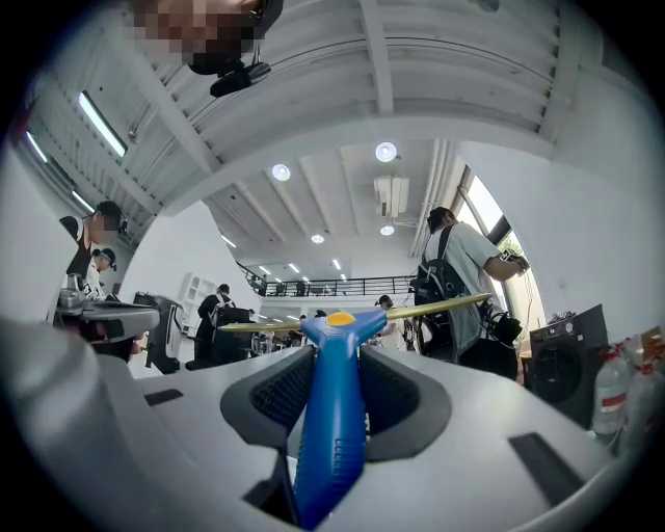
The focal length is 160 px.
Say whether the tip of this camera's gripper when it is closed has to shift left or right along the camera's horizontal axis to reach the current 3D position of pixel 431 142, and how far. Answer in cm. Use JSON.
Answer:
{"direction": "right", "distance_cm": 279.2}

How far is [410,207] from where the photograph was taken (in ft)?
18.696

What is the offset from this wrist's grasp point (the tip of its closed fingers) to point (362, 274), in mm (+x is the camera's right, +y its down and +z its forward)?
(1282, 265, 7289)

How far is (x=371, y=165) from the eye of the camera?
467.4 centimetres

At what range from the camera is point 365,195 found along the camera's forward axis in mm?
5800

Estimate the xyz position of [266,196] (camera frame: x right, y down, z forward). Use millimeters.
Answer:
(-3035, -3151, 6262)

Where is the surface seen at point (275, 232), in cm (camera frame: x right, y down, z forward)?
(-318.6, -193.0, 800.9)

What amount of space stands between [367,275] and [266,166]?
21.253 feet

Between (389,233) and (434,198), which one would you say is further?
(389,233)

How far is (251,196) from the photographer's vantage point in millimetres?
6089

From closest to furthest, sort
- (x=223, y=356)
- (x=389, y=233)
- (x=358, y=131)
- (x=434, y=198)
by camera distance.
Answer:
(x=358, y=131)
(x=223, y=356)
(x=434, y=198)
(x=389, y=233)

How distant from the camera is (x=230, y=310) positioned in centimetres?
184.7

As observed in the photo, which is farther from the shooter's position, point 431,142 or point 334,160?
point 334,160

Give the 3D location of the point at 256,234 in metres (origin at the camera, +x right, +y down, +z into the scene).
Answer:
(-4.489, -1.924, 8.255)

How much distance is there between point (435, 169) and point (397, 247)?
4211 millimetres

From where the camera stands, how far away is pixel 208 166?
4.467ft

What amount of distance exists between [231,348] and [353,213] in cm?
650.0

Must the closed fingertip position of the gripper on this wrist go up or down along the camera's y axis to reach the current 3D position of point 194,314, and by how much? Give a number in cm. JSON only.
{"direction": "down", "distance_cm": 104.0}

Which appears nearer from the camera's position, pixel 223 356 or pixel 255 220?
pixel 223 356

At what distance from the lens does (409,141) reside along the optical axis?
140.59 inches

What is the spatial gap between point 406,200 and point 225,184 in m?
5.616

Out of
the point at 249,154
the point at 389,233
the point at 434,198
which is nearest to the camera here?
the point at 249,154

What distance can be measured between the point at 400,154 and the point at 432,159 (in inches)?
39.88

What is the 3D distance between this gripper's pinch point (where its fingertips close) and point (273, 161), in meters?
1.819

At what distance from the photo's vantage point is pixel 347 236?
26.587ft

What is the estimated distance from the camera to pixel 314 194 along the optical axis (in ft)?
19.779

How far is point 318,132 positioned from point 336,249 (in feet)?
22.616
